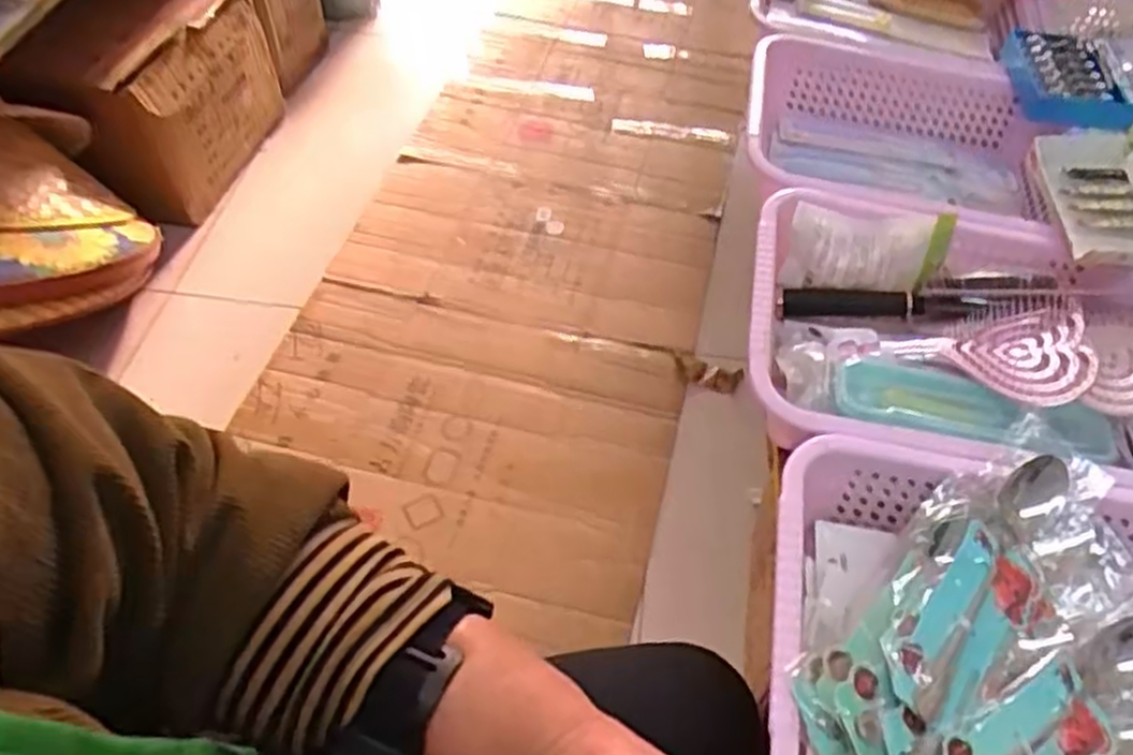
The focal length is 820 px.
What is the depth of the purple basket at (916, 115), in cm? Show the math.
Opposite edges: (748, 92), (1053, 130)
Physical span ≈ 31.9 cm
Span in the image = √((1053 − 748)² + (130 − 92)²) = 307 px
Depth = focal length × physical span / span in the image = 820 × 31.9 / 307 = 85.2 cm
